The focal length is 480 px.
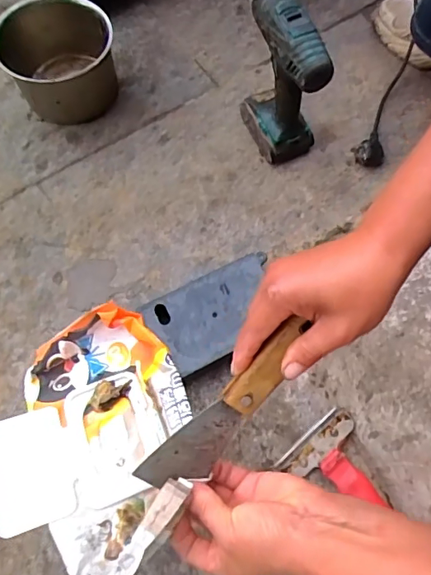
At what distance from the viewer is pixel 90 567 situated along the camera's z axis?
354 millimetres

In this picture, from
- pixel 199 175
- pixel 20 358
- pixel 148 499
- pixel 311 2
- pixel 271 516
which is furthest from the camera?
pixel 311 2

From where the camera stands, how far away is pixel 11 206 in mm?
702

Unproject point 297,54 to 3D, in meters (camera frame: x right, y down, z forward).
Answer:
(0.091, -0.262, 0.520)

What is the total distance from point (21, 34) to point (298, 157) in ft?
1.58

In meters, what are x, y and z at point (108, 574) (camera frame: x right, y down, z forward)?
(-0.071, 0.191, 0.346)

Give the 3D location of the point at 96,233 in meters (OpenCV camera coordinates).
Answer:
(-0.165, -0.076, 0.678)

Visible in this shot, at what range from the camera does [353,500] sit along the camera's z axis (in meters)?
0.34

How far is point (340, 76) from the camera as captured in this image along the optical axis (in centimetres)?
75.2

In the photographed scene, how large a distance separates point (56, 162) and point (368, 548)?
0.64 m

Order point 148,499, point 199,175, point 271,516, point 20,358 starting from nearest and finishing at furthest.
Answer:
point 271,516, point 148,499, point 20,358, point 199,175

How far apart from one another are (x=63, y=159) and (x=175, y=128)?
0.573 ft

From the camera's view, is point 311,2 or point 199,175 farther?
point 311,2

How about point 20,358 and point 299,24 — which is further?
point 20,358

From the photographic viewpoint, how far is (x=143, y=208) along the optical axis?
68.5cm

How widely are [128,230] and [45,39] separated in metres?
0.37

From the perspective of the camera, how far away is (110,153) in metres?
0.71

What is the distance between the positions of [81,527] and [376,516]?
8.18 inches

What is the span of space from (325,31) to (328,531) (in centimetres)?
79.0

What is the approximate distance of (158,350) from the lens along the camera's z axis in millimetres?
421

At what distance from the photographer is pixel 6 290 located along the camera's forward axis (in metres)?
0.66

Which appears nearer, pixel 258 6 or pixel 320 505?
pixel 320 505

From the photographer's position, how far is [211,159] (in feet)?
2.33
